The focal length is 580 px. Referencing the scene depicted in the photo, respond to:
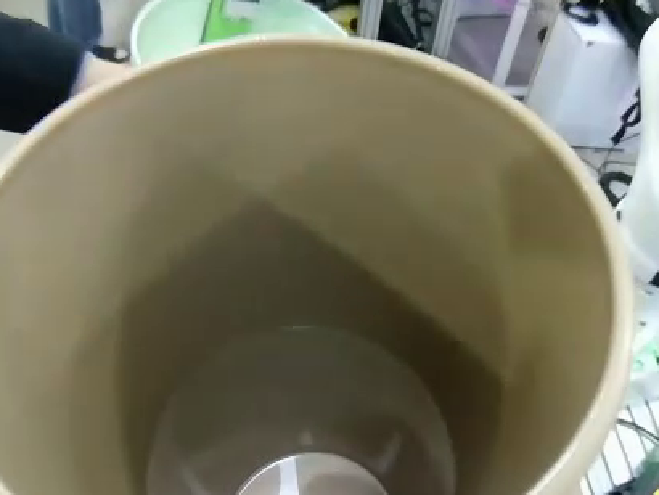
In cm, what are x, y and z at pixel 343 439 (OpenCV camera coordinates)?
(0.4, 5.2, 15.1)

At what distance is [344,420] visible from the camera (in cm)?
15.1

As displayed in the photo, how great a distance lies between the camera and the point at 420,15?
2.11m

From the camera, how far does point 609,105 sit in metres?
1.96

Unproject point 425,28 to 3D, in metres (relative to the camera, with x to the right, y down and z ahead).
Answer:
(0.358, -0.844, 2.111)

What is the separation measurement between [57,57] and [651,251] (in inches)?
22.15

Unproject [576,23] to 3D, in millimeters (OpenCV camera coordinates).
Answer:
(853, -804, 1826)

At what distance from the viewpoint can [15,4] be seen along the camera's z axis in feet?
8.82

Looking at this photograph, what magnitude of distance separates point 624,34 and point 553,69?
0.30 m

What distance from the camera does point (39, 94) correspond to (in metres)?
0.39

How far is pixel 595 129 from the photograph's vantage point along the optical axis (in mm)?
2057

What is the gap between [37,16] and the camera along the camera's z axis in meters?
2.58

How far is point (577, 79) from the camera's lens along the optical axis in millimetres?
1879

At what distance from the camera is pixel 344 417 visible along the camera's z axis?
0.15 meters
